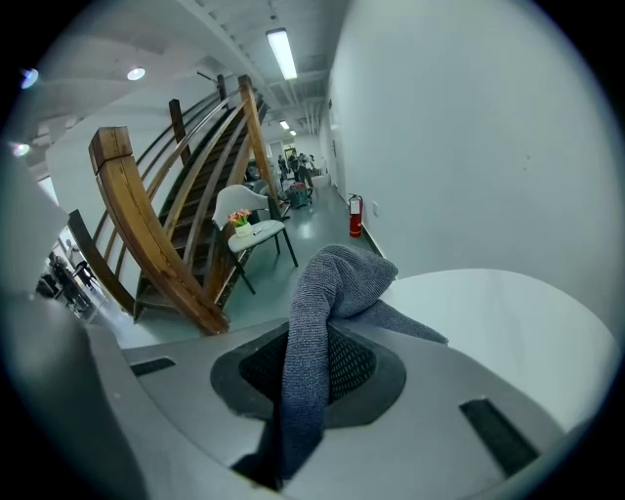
Input: The surface at <303, 217> vs the surface at <187, 297>: is the first one nearer the camera?
Output: Nope
Input: Which of the surface at <264, 295> and the surface at <308, 150> is at the greater distance from the camera?
Output: The surface at <308, 150>
Input: How far is it from the surface at <303, 217> over to the surface at <228, 243> in centimetres?
Output: 154.0 cm
Input: So how far is the surface at <187, 297> from the surface at <264, 295> in centimetres?
Output: 59.5 cm
